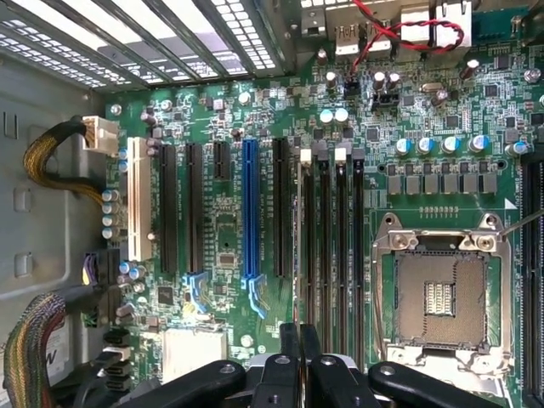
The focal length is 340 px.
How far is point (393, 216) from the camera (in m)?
0.206
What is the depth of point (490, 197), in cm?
19.4
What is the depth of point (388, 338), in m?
0.207
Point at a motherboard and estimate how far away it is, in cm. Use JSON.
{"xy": [329, 199], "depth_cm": 21.3}
